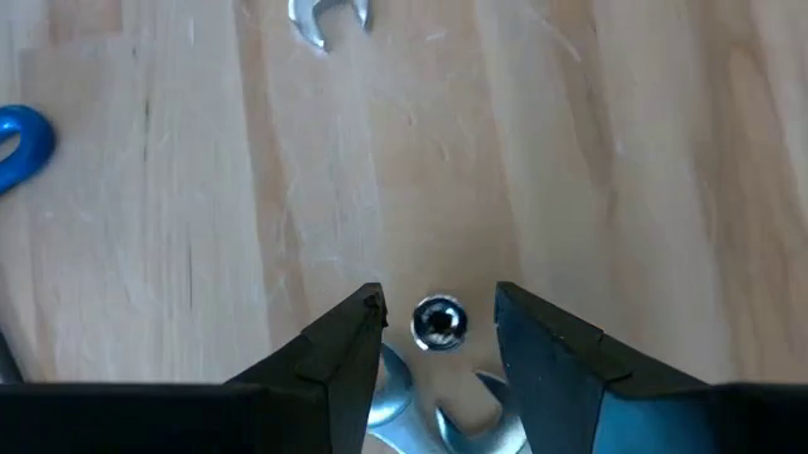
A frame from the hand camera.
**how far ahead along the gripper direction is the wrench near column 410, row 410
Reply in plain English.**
0.006m in the pointing direction.

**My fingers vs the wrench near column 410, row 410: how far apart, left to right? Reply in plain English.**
0.009m to the left.

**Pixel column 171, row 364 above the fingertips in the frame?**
No.

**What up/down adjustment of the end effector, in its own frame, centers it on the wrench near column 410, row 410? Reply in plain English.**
Offset is 0.043m down.

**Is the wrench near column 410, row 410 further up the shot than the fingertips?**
No.

